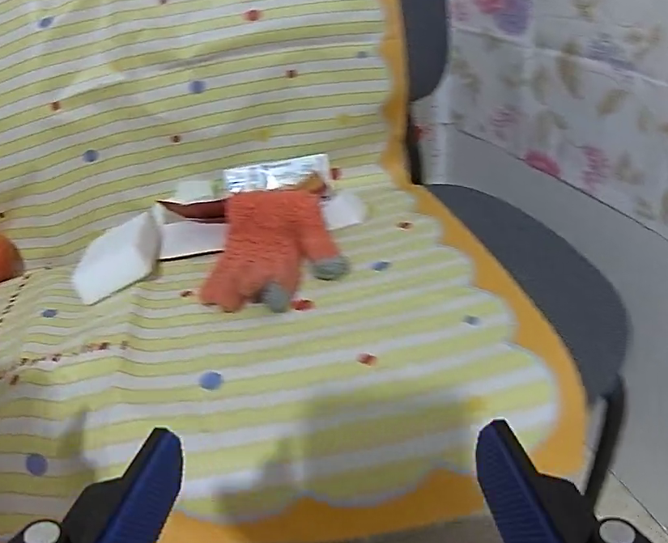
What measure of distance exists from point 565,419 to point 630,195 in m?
0.40

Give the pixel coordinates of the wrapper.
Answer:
(279,173)

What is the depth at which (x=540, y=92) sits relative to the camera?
24.83 inches

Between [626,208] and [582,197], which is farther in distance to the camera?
[582,197]

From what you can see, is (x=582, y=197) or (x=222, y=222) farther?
(x=582, y=197)

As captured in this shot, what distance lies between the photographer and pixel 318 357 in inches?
12.53

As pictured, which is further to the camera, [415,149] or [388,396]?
[415,149]

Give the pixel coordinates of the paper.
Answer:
(117, 258)

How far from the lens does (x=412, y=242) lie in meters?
0.43

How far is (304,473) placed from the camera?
252 millimetres

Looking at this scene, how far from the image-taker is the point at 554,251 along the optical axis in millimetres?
388

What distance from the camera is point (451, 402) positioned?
275 millimetres

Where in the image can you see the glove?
(271, 242)

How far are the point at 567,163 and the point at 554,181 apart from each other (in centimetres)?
4.1

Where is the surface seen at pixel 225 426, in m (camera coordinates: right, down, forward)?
(-0.062, 0.088, 0.270)

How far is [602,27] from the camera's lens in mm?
489

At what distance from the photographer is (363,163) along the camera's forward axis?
0.58 m

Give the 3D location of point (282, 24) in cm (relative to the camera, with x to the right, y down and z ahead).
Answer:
(-5.3, -25.8, 47.4)

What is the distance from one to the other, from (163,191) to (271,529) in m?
0.40

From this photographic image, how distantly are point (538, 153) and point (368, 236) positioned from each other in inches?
14.87
